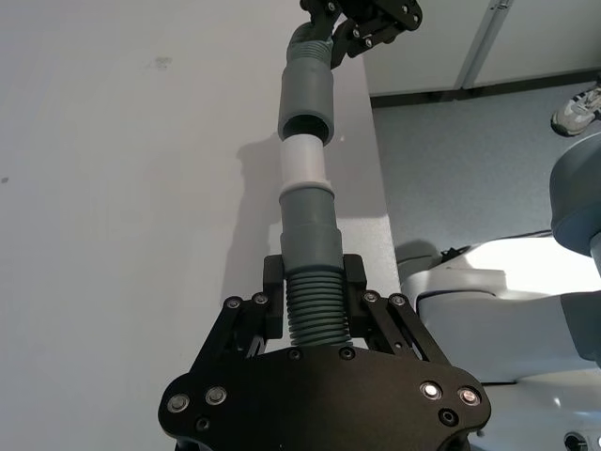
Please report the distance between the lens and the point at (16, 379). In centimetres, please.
About 24 cm from the camera.
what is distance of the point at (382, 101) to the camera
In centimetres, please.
Around 140 cm.
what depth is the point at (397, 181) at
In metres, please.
Maybe 1.20 m.
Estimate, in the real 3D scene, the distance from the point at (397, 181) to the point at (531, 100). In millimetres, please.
Best guess: 769 mm.
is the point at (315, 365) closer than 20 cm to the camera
Yes.
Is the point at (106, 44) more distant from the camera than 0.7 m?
No.
